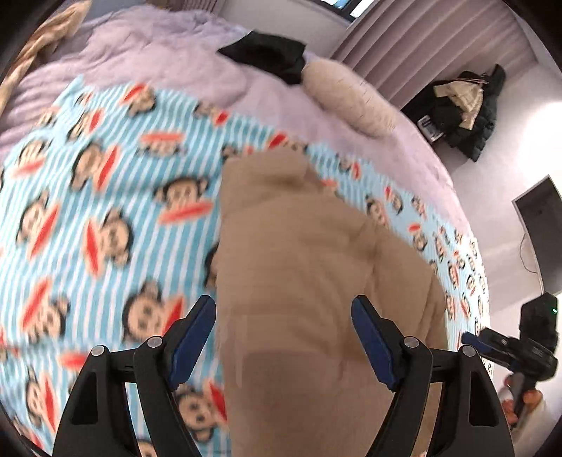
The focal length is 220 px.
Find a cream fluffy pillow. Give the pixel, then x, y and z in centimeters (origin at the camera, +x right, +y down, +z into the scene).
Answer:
(351,98), at (18.9, -39.0, 48.6)

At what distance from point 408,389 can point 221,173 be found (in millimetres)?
306

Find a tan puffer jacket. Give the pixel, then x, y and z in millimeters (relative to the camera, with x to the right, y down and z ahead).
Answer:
(309,281), at (21, 33, 170)

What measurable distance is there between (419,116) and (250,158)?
74.00 inches

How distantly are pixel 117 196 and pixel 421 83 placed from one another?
2.03 metres

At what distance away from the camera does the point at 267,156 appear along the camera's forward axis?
232mm

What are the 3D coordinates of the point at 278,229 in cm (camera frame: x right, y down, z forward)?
(-0.4, -0.9, 18.7)

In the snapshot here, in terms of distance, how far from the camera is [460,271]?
526mm

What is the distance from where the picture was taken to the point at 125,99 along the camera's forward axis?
0.23 m

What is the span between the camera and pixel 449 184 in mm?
862

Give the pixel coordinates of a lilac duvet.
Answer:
(158, 60)

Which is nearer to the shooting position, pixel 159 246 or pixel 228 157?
pixel 159 246

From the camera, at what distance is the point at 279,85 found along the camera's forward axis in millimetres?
502

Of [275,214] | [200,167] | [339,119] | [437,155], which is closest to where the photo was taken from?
[275,214]

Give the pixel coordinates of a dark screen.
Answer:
(541,229)

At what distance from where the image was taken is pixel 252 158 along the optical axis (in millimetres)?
232

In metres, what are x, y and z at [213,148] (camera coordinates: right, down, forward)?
(-0.103, -0.136, 0.291)

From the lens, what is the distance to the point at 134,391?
0.14 meters

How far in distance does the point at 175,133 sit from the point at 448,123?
1871mm

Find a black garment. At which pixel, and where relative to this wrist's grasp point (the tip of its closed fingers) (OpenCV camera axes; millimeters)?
(270,60), offset (-39, -614, 391)

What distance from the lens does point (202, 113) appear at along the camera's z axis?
0.29m

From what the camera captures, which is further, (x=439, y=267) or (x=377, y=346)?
(x=439, y=267)
